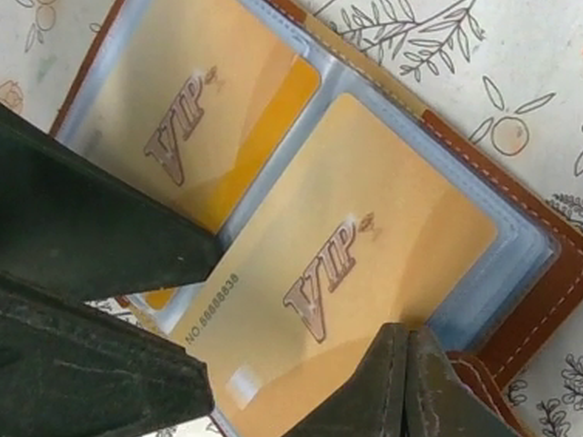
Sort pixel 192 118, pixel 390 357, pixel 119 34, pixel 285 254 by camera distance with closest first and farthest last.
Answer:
pixel 390 357, pixel 285 254, pixel 192 118, pixel 119 34

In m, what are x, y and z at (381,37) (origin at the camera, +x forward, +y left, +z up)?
(0.175, -0.024, 0.047)

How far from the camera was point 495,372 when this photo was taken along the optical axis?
0.475 ft

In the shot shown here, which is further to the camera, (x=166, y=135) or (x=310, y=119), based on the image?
(x=166, y=135)

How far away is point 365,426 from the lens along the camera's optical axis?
0.281ft

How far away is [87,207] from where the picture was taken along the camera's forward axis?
0.600 feet

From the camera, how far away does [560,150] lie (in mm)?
147

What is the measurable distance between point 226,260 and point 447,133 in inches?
2.63

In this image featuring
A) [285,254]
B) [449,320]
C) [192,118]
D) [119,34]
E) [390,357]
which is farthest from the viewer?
[119,34]

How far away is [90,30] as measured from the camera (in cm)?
23.6

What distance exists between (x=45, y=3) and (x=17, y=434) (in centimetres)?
16.7

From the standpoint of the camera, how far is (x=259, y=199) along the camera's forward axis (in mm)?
180

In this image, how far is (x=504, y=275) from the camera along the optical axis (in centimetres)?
13.9

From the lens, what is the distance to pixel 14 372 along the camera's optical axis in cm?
12.5

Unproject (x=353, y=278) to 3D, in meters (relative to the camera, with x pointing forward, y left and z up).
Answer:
(0.160, -0.015, -0.014)

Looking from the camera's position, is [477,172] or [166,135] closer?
[477,172]

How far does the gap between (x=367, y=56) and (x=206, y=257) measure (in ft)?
0.226

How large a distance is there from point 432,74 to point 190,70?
0.069 metres

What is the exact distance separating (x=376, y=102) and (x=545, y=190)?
0.150 feet

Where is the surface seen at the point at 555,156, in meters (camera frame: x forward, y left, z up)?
(0.147, -0.061, 0.014)

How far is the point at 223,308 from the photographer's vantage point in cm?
18.1

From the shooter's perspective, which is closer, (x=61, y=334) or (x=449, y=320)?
(x=61, y=334)

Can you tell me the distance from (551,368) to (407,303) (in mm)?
36
